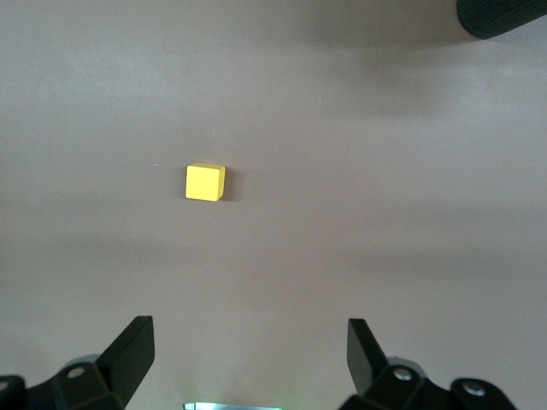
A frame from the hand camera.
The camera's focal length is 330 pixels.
Query: Operator question: how far should I jog the arm left/right and up/down to center on the yellow block?
Result: Translate 9.3 centimetres to the left and 6.4 centimetres up.
Query: Ignoring left-right and up-down, how far ahead of the fingers along the gripper's axis is the yellow block?
Result: Looks like 34.1 centimetres.
